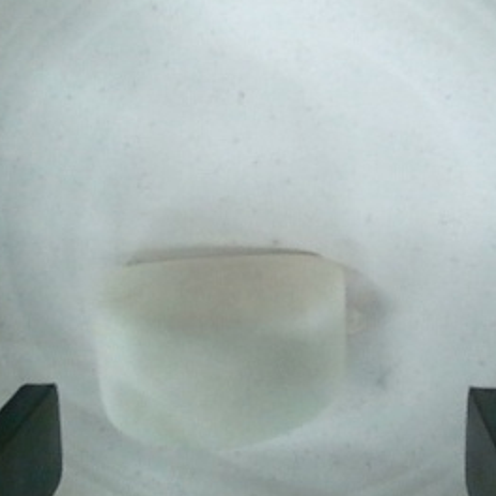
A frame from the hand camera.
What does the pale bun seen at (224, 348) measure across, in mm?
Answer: About 66 mm.
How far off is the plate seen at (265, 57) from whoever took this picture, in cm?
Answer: About 18.4 cm.
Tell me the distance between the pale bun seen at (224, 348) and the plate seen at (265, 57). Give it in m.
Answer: About 0.075 m.
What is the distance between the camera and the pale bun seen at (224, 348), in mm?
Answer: About 187 mm.
